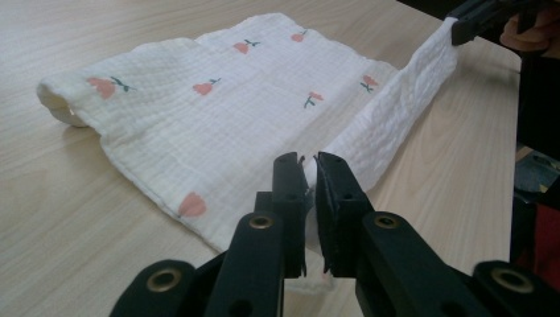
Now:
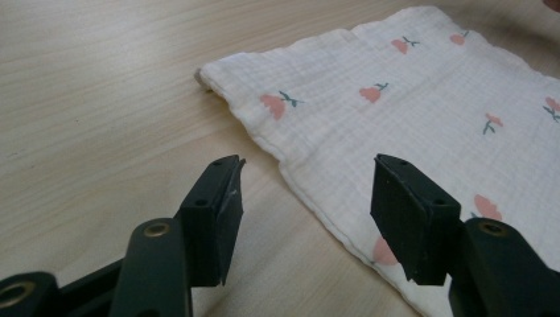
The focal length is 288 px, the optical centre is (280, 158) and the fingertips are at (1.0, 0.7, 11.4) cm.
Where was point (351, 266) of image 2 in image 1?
[164, 223]
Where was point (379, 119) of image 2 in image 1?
[209, 107]
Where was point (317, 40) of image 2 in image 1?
[158, 45]
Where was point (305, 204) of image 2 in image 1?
[125, 175]
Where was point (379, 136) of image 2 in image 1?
[206, 120]
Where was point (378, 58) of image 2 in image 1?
[218, 60]
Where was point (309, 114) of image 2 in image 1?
[141, 102]
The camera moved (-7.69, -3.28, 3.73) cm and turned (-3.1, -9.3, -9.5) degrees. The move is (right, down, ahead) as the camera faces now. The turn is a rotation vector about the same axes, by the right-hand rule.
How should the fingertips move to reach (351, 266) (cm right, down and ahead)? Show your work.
In image 1: (164, 223)
Lens distortion: small
Without the rotation = (164, 223) rotated by (3.1, 9.3, 9.5) degrees = (209, 189)
Shift in x = 209 - 351 = -142 px
Pixels from centre = 209 - 280 = -71 px
Depth = (focal length · move right - pixels from centre · move ahead) / shift = (288 · (-7.69) - (-71) · 3.73) / (-142) = (-2214.72 - (-264.83)) / (-142) = -1949.89 / (-142) = 13.7 cm
Right of the camera = (x - centre x) · depth / focal length = (351 - 280) · 13.7 / 288 = 3.4 cm
Down from the camera = (y - centre y) · depth / focal length = (266 - 158) · 13.7 / 288 = 5.1 cm
From the fingertips = (right, down, depth) - fingertips = (3.4, 5.1, 13.7) - (1.0, 0.7, 11.4) = (2.4, 4.4, 2.3) cm
Would closing now pinch that exact spot? no
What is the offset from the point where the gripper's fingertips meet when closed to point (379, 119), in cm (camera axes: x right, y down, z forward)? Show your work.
In image 1: (209, 107)
Lens distortion: small
Without the rotation = (209, 107) rotated by (3.1, 9.3, 9.5) degrees = (267, 85)
Shift in x = 267 - 379 = -112 px
Pixels from centre = 267 - 280 = -13 px
Depth = (focal length · move right - pixels from centre · move ahead) / shift = (288 · (-7.69) - (-13) · 3.73) / (-112) = (-2214.72 - (-48.49)) / (-112) = -2166.23 / (-112) = 19.3 cm
Right of the camera = (x - centre x) · depth / focal length = (379 - 280) · 19.3 / 288 = 6.6 cm
Down from the camera = (y - centre y) · depth / focal length = (119 - 158) · 19.3 / 288 = -2.6 cm
From the fingertips = (right, down, depth) - fingertips = (6.6, -2.6, 19.3) - (1.0, 0.7, 11.4) = (5.6, -3.3, 7.9) cm
Would closing now pinch that exact spot? no
